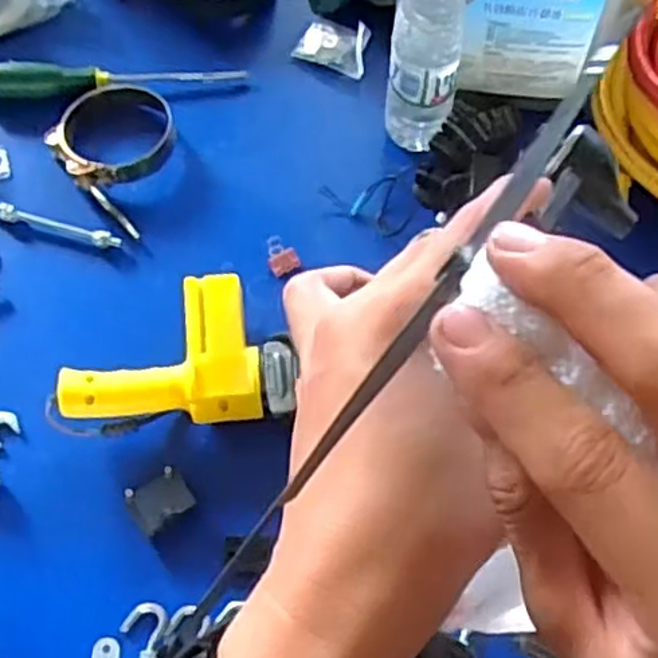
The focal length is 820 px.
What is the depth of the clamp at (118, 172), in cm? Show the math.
Endpoints: (44, 140), (140, 236)
Real size ≈ 12.5 cm
Size in the image = √((140 - 44)² + (236 - 140)²) = 136 px
Distance = focal length × real size / size in the image = 820 × 12.5 / 136 = 75.4 cm
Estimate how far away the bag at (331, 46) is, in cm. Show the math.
Endpoints: (294, 47), (364, 73)
Real size ≈ 7.6 cm
Size in the image = √((364 - 294)² + (73 - 47)²) = 75 px
Distance = focal length × real size / size in the image = 820 × 7.6 / 75 = 83.1 cm
